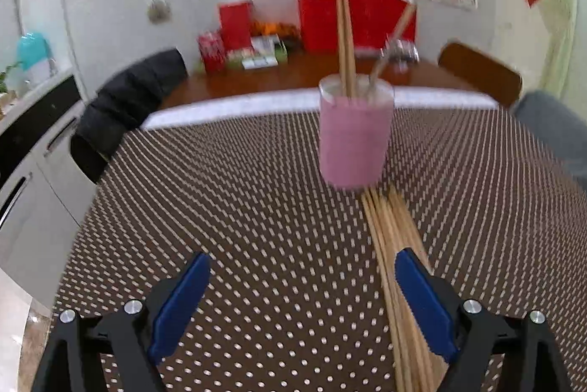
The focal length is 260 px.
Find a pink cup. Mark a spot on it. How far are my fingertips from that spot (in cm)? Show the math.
Where the fingertips would meet: at (300, 250), depth ≈ 13.1 cm
Pink cup: at (354, 126), depth ≈ 24.8 cm
Ahead = object depth - fingertip depth = 24.8 - 13.1 = 11.7 cm
Right of the fingertips ≈ 5.3 cm
Down from the fingertips ≈ -9.0 cm
Distance = sqrt(ahead^2 + right^2 + down^2) = sqrt(11.7^2 + 5.3^2 + (-9.0)^2) = 15.7 cm
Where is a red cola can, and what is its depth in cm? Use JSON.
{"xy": [211, 46], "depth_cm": 61.9}
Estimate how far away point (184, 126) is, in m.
0.44
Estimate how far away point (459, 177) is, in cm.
30.9
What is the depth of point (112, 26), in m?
0.74
